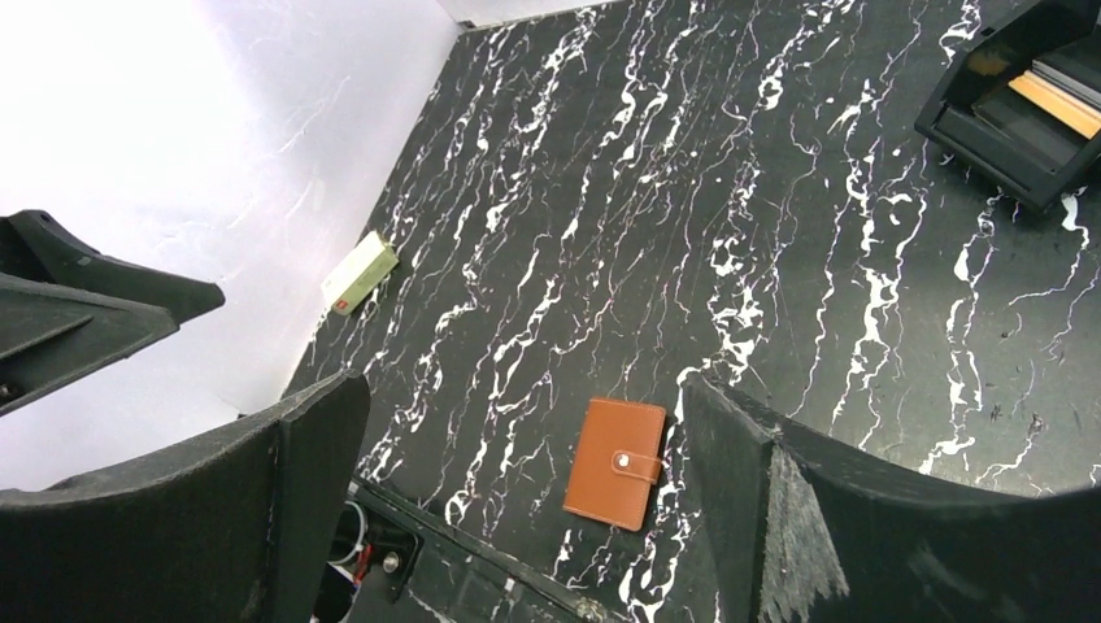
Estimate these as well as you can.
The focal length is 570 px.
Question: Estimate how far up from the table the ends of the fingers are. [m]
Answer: 0.352 m

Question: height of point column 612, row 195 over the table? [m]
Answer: 0.000 m

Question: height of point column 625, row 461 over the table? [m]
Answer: 0.020 m

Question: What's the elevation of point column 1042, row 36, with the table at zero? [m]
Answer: 0.043 m

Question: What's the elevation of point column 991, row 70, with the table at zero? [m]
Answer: 0.044 m

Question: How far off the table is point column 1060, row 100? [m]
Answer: 0.025 m

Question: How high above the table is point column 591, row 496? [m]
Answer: 0.018 m

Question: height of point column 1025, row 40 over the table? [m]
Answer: 0.050 m

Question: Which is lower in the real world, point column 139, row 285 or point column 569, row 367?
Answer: Point column 569, row 367

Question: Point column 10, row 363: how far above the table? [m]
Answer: 0.389 m

